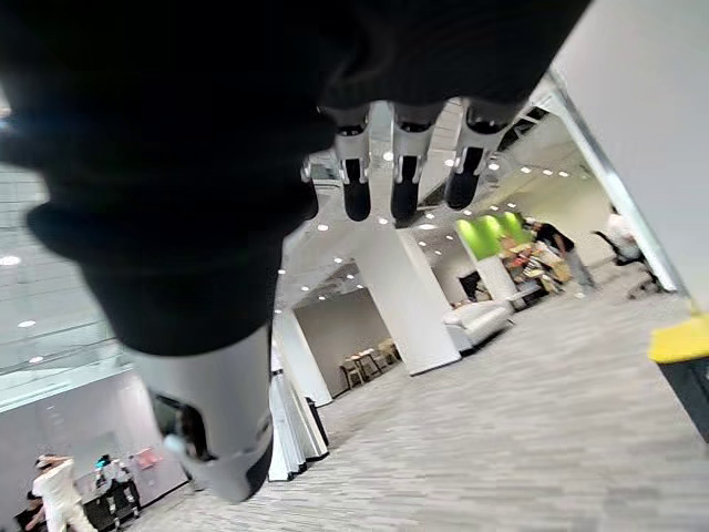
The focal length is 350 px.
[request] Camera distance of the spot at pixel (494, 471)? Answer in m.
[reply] about 1.892 m
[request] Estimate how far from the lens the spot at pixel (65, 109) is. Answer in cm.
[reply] about 8.9 cm
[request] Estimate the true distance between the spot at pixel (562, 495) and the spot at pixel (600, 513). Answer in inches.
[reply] about 8.5 in
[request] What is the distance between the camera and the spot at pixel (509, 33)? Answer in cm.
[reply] about 6.7 cm
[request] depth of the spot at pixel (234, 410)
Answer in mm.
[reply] about 162 mm
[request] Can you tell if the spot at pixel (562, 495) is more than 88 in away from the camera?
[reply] nope
